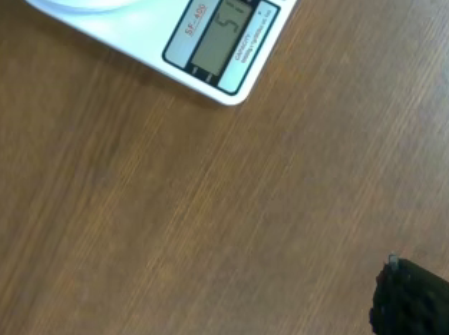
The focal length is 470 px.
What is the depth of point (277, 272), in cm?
30.9
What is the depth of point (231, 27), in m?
0.307
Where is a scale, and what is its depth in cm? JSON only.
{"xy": [192, 13], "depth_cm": 30.6}
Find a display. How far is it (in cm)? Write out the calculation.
Position in the image: (231, 16)
Opposite edges: (205, 69), (239, 1)
Apparent span = √((239 - 205)² + (69 - 1)²) = 76 px
True span ≈ 5.1 cm
Depth = focal length · true span / apparent span = 470 · 5.1 / 76 = 31.5 cm
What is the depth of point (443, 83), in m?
0.312
